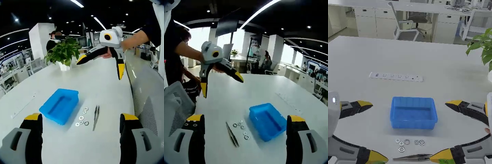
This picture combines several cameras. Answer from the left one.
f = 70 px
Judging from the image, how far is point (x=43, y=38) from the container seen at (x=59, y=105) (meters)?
3.330 m

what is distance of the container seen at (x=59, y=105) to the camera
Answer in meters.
0.332 m

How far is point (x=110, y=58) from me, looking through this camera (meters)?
1.004 m

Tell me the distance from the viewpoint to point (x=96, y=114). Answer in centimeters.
26.3 cm

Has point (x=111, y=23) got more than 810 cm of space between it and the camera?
No

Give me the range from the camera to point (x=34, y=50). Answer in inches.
106.8 in

